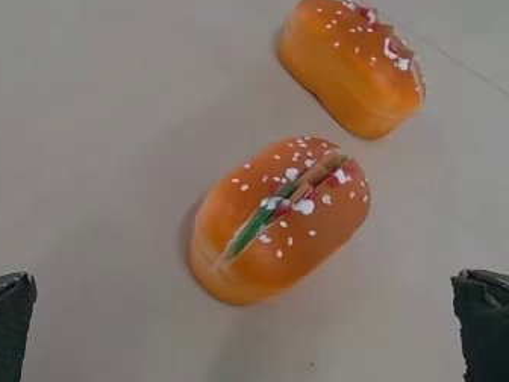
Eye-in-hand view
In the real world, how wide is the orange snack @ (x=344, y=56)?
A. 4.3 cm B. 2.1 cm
A. 4.3 cm
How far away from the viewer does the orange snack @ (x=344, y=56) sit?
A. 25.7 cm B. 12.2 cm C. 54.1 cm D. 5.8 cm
A. 25.7 cm
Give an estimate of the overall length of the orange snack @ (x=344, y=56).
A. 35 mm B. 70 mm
B. 70 mm
